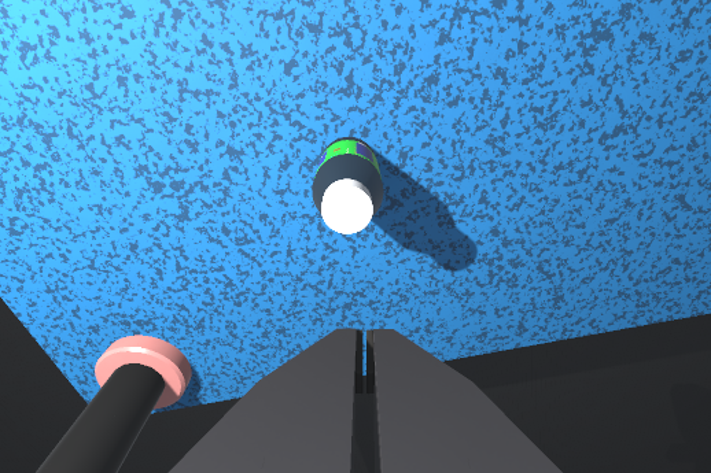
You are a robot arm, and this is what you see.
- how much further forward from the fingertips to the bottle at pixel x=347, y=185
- About 106 mm along the axis.
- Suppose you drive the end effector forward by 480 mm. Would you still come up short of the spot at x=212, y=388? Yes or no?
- No
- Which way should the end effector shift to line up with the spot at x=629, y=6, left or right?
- That's right.
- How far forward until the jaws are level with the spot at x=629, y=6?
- Estimated 213 mm.
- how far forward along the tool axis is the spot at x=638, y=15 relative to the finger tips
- 214 mm forward.
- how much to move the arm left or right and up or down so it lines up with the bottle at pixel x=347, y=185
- The offset is 9 mm left and 19 mm up.
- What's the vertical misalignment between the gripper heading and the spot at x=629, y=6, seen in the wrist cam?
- 120 mm up in the tool frame.
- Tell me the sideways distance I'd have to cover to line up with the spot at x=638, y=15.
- 199 mm right, more or less.
